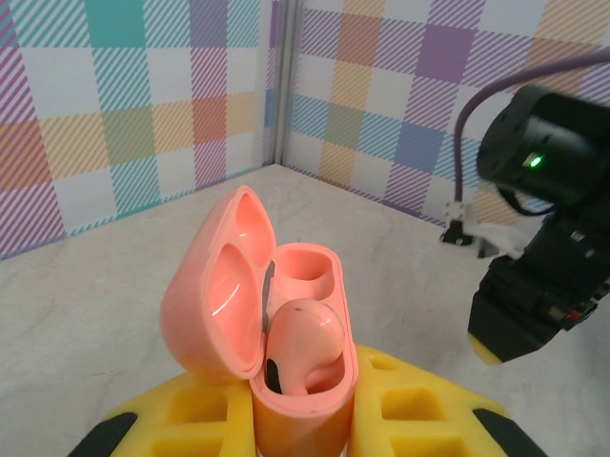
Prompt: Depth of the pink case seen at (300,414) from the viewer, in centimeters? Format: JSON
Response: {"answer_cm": 6.2}

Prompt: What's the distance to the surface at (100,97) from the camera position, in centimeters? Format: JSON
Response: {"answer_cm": 55.1}

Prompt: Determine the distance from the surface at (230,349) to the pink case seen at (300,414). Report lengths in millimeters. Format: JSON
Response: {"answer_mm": 16}

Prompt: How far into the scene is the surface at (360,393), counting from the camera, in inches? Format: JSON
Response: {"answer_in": 2.6}

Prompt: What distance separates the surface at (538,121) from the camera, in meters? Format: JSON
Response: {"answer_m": 0.231}

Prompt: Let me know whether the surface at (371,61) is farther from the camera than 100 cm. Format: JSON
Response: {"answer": false}

